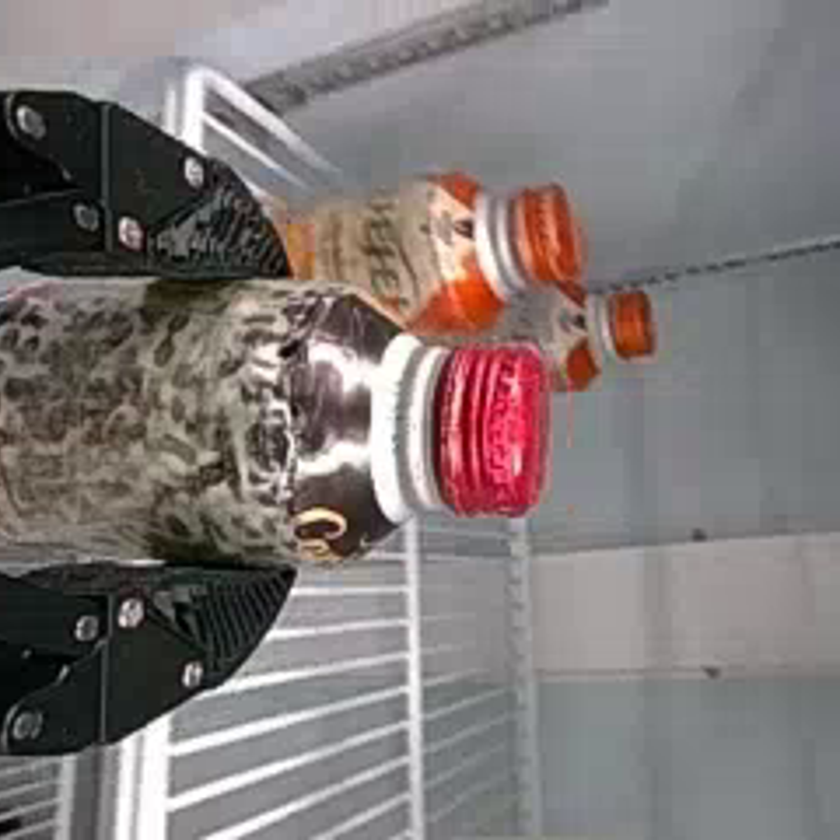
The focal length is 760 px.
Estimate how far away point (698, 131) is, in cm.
38.2
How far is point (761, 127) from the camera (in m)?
0.383
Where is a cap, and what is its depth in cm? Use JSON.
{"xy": [631, 309], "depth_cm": 41.1}
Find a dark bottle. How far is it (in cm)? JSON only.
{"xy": [173, 421], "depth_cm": 14.0}
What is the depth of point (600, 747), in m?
0.531
